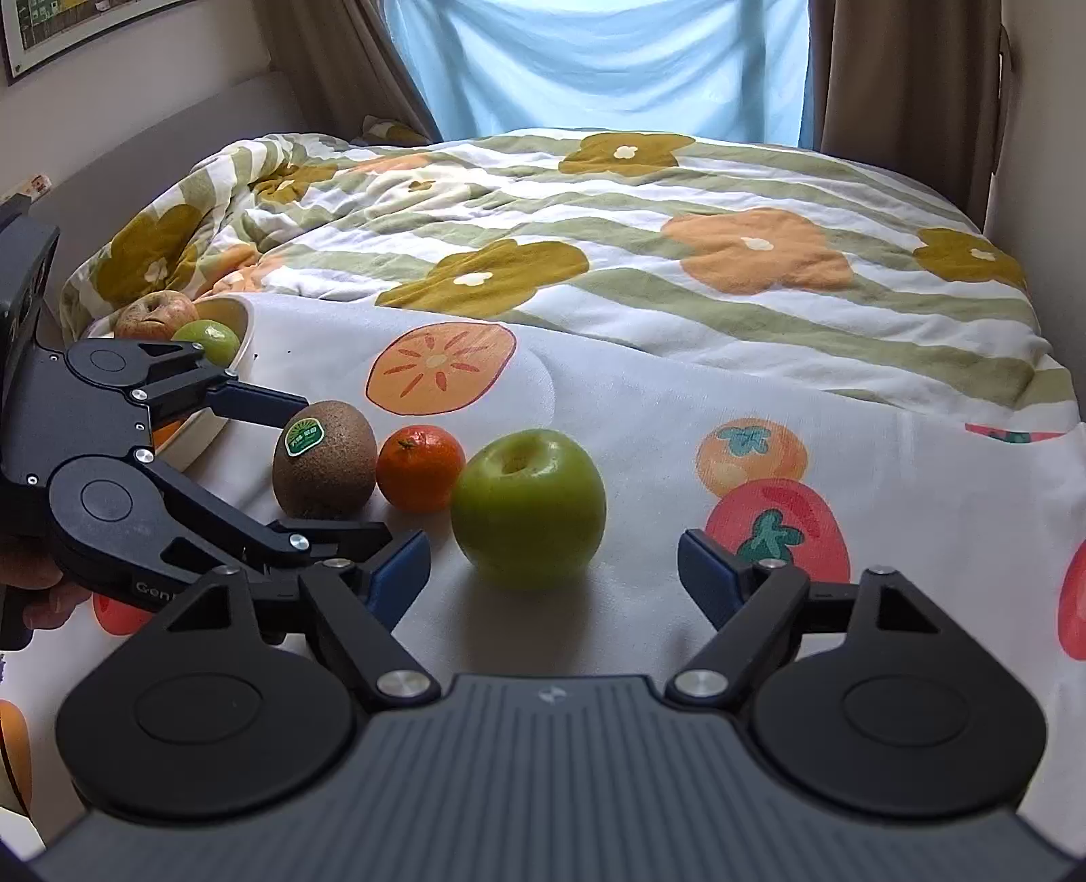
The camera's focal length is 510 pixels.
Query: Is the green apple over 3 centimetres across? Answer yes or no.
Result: yes
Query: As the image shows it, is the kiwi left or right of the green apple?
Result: left
